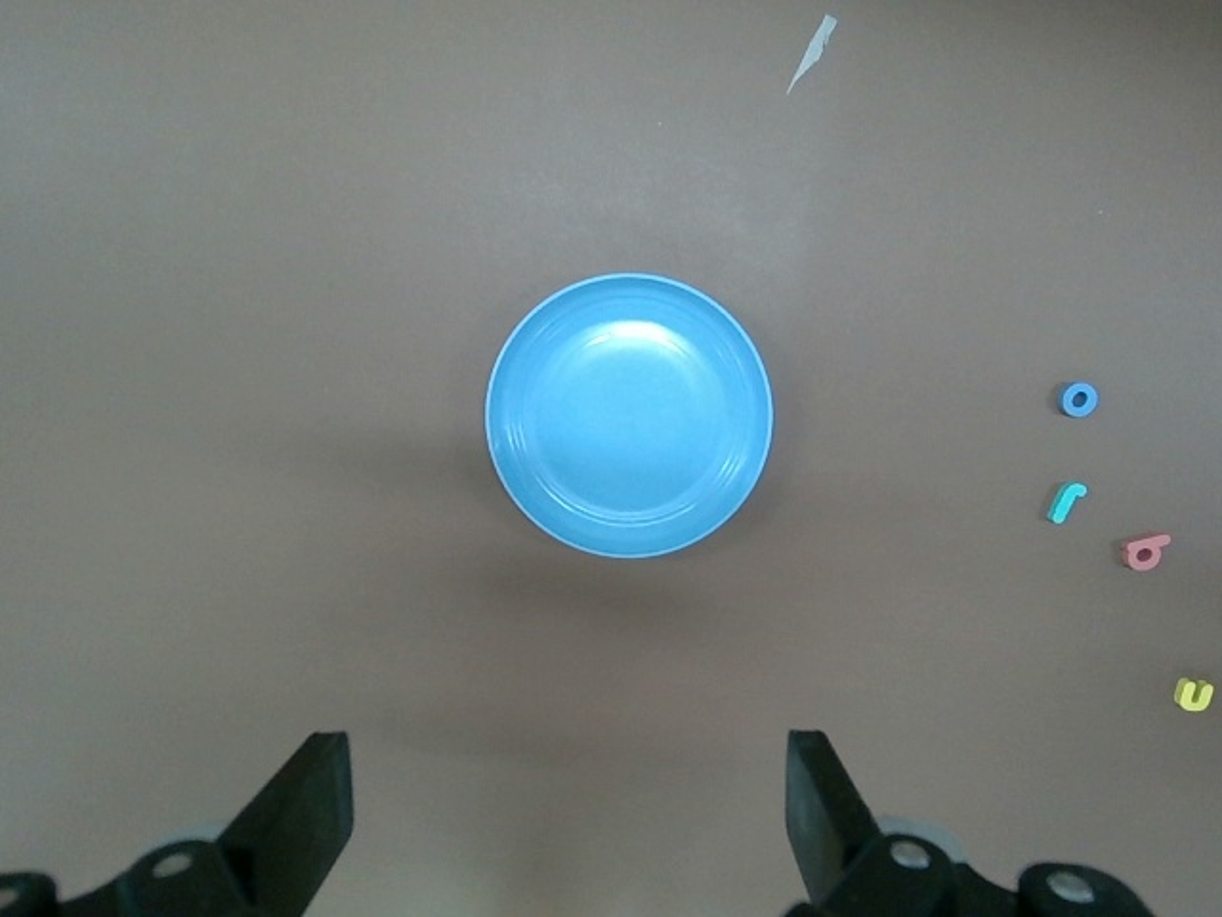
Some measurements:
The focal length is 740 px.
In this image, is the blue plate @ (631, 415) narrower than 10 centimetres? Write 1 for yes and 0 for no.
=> 0
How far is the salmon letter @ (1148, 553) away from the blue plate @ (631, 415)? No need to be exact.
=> 41 centimetres
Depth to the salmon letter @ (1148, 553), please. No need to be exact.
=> 56 centimetres
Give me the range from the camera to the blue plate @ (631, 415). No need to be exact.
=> 53 centimetres
